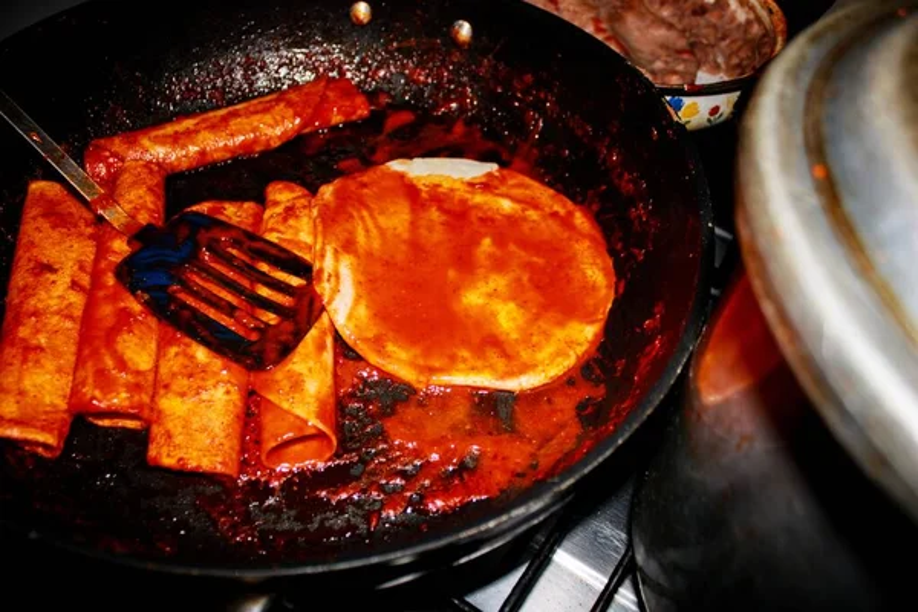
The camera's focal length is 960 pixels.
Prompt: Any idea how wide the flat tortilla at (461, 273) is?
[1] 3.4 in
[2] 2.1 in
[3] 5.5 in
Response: 3

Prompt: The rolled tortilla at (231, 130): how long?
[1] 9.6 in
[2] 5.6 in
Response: 2

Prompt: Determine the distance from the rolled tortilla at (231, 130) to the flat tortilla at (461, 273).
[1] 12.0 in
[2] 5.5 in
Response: 2

